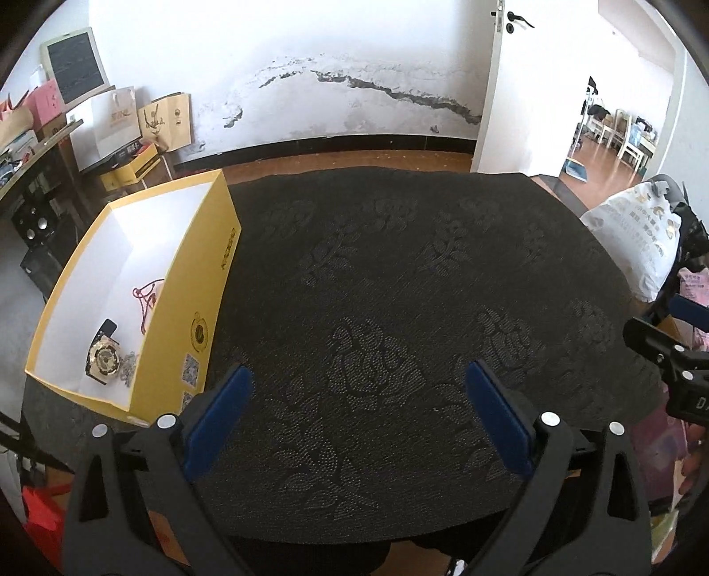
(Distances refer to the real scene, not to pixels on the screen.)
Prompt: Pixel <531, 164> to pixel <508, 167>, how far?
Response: 0.285 metres

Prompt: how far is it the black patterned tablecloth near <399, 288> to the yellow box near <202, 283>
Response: 0.223 metres

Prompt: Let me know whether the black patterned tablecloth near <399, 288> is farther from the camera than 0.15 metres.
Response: yes

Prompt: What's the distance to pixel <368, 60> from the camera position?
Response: 1.100 metres

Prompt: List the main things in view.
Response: Dark floral tablecloth, open box, watch, red cord, cracked wall, open door, bags, gripper jaws.

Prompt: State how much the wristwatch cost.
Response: Can't tell from the photo.

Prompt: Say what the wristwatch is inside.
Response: The wristwatch is inside an open yellow box with a white interior.

